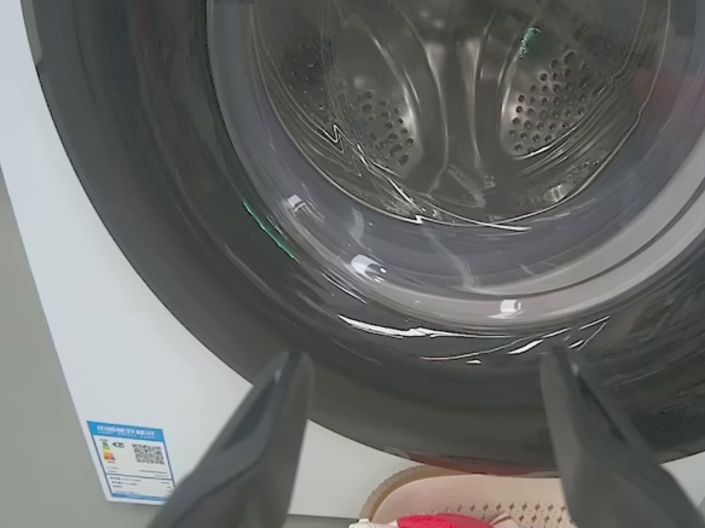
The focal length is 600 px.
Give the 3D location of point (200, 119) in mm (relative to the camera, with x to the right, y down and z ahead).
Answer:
(-96, -93, 393)

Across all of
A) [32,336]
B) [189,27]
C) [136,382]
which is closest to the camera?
[189,27]

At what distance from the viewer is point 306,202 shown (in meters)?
0.439

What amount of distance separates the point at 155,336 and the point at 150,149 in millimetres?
183

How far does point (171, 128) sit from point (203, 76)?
0.126 ft

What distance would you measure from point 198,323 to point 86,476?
0.367 m

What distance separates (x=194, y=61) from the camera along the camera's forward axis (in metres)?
0.378

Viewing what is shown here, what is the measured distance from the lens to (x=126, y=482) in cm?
62.6

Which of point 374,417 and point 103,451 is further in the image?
point 103,451

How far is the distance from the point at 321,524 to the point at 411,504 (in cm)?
15.9

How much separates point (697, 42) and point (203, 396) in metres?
0.474

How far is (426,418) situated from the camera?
0.429 meters

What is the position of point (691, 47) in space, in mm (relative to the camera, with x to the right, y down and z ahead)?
(216, -139, 356)

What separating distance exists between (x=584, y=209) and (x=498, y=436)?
177mm

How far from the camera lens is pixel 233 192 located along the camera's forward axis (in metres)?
0.414

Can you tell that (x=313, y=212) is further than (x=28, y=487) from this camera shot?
No

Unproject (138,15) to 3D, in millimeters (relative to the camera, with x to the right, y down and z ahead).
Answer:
(-121, -142, 354)

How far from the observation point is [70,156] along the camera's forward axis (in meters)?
0.396

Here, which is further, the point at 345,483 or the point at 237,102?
the point at 345,483

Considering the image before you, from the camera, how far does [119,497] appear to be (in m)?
0.643

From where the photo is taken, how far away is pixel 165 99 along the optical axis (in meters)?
0.381

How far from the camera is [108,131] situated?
1.246 ft

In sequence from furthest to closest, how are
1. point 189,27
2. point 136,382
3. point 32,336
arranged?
point 32,336 > point 136,382 > point 189,27
